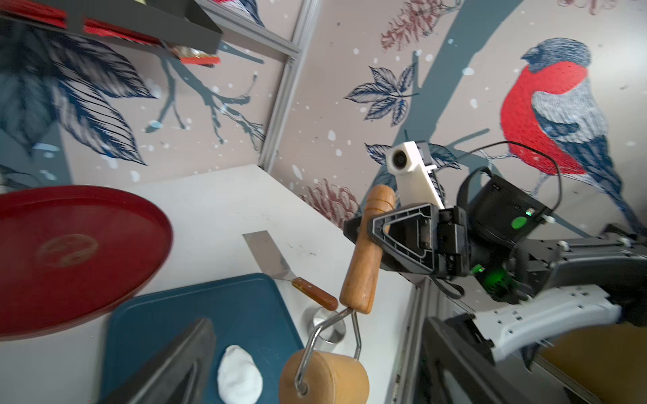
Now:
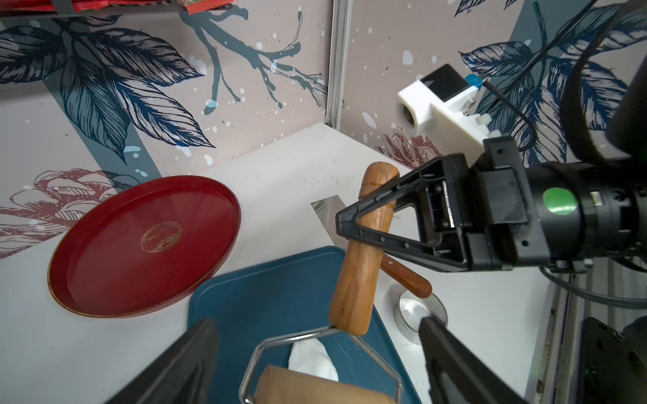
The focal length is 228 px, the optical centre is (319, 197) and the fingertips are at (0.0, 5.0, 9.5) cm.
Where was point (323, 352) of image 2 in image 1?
[250, 361]
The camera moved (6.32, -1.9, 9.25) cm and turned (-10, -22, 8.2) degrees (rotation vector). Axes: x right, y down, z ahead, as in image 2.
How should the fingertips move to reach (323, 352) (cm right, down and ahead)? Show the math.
In image 1: (250, 361)
Lens distortion: small
With the camera's turn undone = (250, 361) rotated by (10, 22, -8.2) degrees = (360, 305)
Disparity in y = 305 - 352 = -47 px
Pixels from centre = 305 - 197 = 108 px
Depth = (focal length × move down - pixels from centre × move ahead) / disparity = (228 × (-1.9) - 108 × 9.25) / (-47) = (-433.2 - 999) / (-47) = -1432.2 / (-47) = 30.5 cm
Right of the camera ≈ 0.5 cm
Down from the camera ≈ 19.6 cm
From the fingertips = (right, down, depth) - fingertips = (0.5, 19.6, 30.5) - (0.0, 5.0, 9.5) = (0.5, 14.6, 21.0) cm
Would the fingertips close on that exact spot? no
